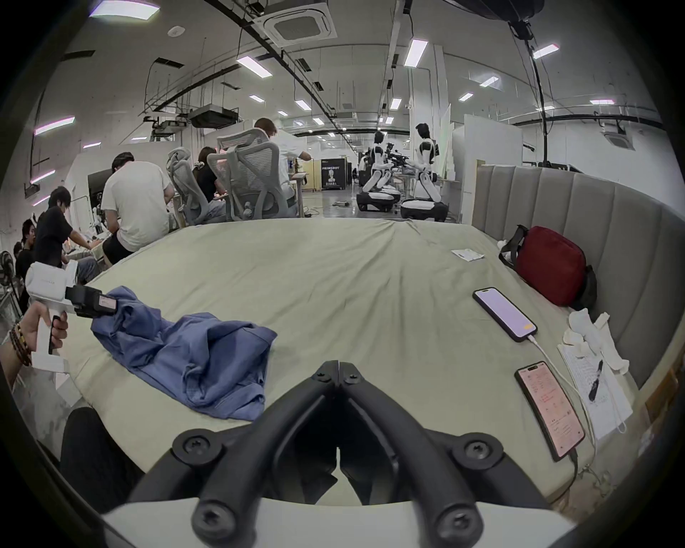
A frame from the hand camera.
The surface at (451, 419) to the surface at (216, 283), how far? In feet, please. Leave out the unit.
1.8
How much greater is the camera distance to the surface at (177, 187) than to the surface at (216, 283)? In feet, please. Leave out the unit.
2.8
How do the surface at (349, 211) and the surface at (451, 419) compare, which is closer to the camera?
surface at (451, 419)
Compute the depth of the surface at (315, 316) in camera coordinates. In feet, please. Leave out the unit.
1.2
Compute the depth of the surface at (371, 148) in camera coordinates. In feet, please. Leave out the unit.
10.5
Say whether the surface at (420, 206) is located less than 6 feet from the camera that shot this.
No
